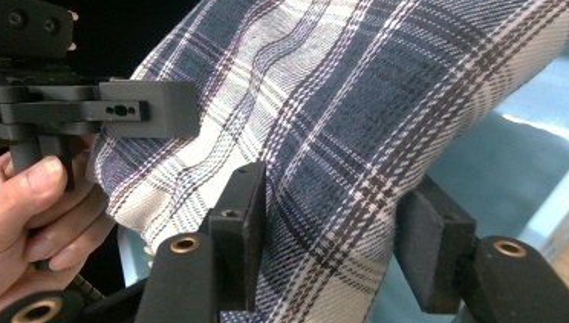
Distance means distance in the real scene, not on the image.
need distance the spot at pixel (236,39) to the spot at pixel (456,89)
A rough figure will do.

0.09 m.

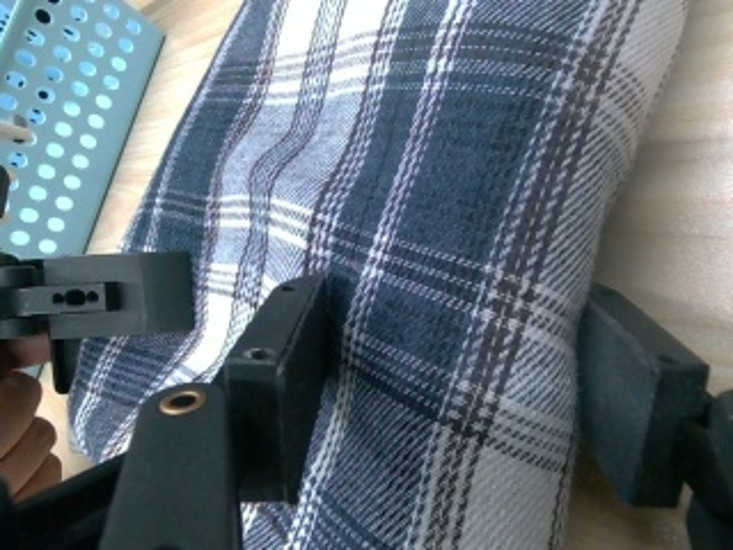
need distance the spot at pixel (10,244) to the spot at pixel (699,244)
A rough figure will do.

0.36 m.

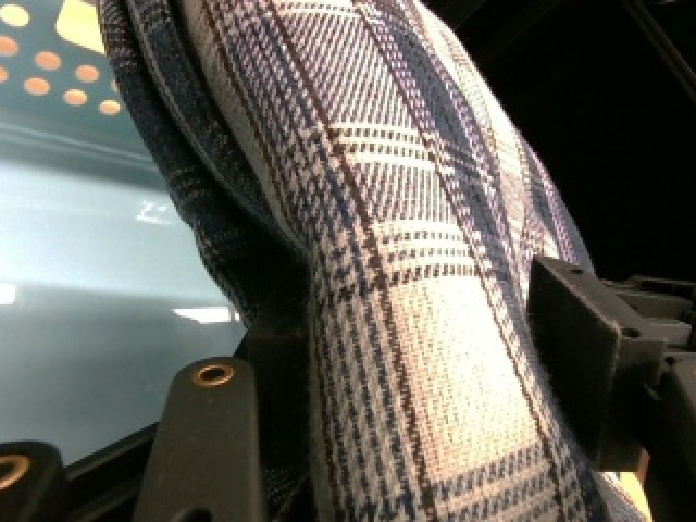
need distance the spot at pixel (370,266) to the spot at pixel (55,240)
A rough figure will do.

0.22 m.

